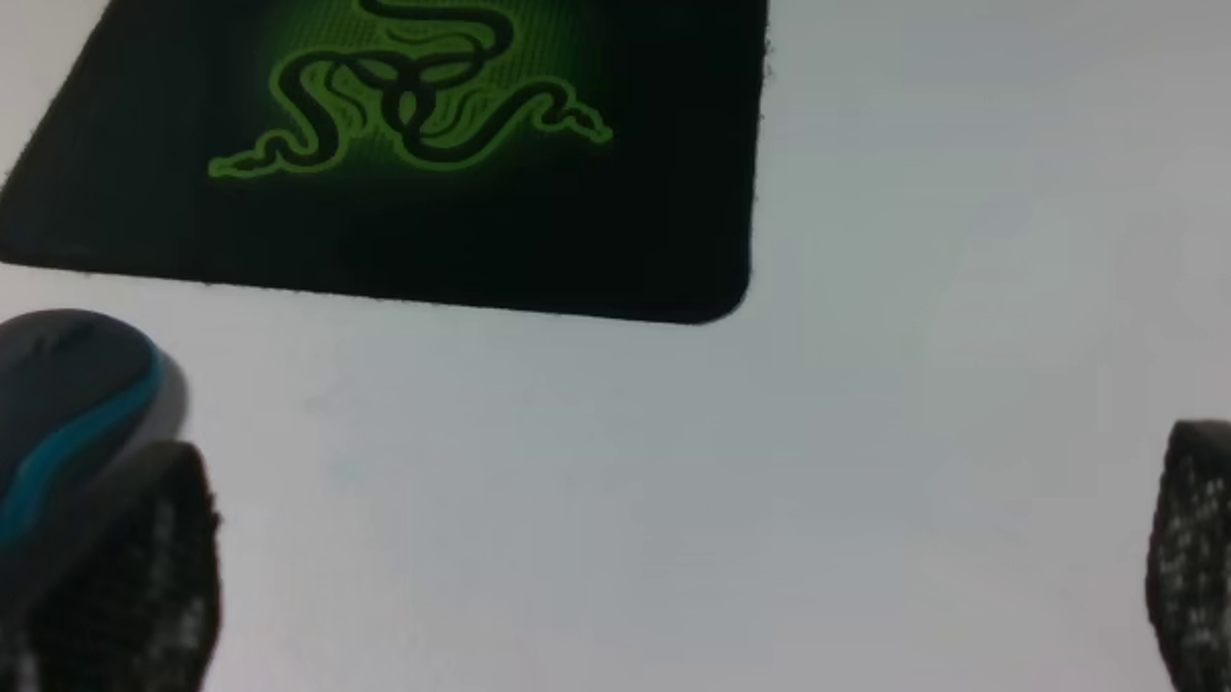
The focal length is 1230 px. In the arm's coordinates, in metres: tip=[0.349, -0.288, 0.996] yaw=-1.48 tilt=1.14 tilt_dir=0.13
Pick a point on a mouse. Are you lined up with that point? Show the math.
Mouse: at (65, 388)
Going straight down, the gripper lands: below the image
Error right in the image ≈ -0.184 m
Error up in the image ≈ 0.158 m
Image right, in the arm's axes = (cos(yaw), sin(yaw)) = (cos(-1.48), sin(-1.48)) = (0.091, -0.996)
Image up, in the arm's axes = (-sin(yaw), cos(yaw)) = (0.996, 0.091)
Move = error right * image right + error up * image up = -0.184 * (0.091, -0.996) + 0.158 * (0.996, 0.091) = (0.141, 0.198) m
Target = tip + move = (0.349, -0.288) + (0.141, 0.198) = (0.490, -0.090) m
Length of the move = sqrt(0.141^2 + 0.198^2) = 0.243 m
Lined up (within 0.02 m)? 0.243 >= 0.02, so no
